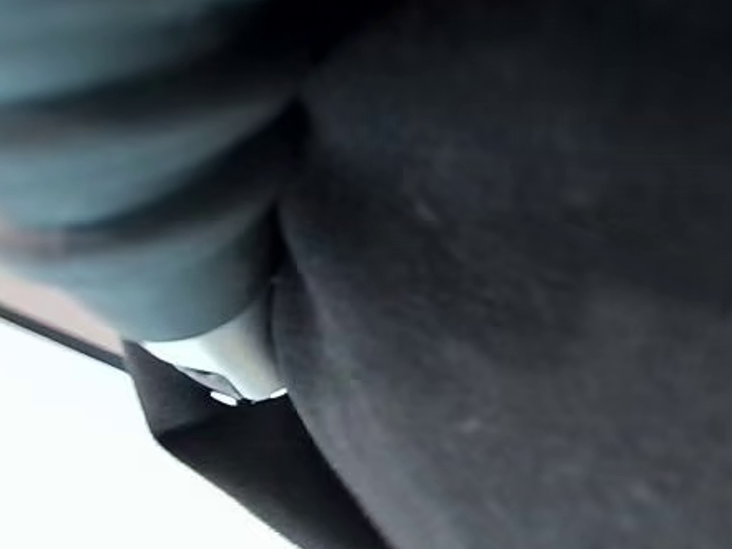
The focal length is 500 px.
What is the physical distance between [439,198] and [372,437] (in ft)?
0.132

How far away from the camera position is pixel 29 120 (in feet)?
0.214

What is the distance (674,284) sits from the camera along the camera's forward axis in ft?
0.184

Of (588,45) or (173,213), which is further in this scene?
(173,213)

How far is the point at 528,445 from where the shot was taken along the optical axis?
2.61 inches

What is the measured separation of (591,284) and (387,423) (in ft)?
0.126

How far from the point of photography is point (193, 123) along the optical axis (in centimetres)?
7.0

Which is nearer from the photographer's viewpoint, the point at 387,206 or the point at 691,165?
the point at 691,165

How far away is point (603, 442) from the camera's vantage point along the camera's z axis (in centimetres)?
6.1

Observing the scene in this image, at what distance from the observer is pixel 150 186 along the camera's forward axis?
7.5 cm

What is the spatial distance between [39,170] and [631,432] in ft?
0.271

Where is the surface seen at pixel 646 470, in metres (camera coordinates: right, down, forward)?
(0.034, 0.024, 0.058)

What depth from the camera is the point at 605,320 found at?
0.061 metres

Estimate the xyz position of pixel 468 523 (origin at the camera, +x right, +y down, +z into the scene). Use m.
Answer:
(0.016, 0.039, 0.074)

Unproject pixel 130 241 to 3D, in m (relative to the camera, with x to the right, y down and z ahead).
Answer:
(-0.037, -0.005, 0.081)

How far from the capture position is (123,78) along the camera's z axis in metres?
0.065

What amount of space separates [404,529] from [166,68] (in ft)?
0.251

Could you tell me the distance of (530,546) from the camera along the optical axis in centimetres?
6.8

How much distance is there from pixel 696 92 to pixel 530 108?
1.7cm

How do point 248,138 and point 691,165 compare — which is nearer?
point 691,165
